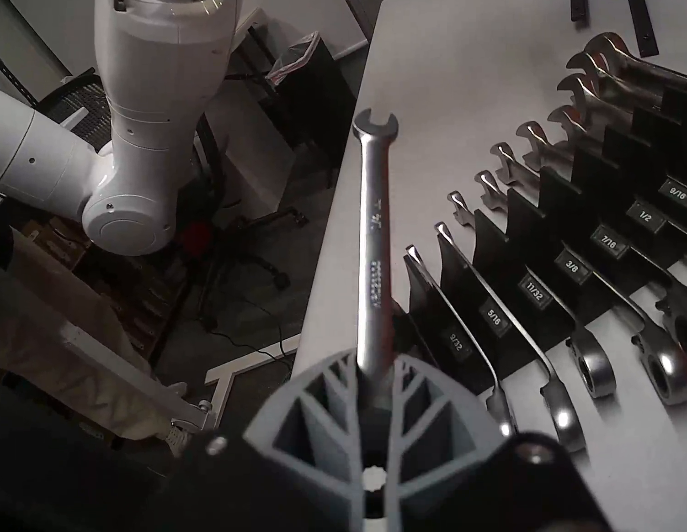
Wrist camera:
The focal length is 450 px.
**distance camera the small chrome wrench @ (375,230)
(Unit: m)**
0.135 m.

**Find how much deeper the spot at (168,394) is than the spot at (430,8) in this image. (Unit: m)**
0.876 m.

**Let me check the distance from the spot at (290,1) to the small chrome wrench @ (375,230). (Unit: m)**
2.453 m.

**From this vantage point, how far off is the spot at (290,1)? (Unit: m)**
2.162 m.

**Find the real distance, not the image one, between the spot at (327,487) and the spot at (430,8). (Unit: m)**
0.632 m.

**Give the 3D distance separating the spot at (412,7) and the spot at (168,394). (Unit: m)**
1.323 m.

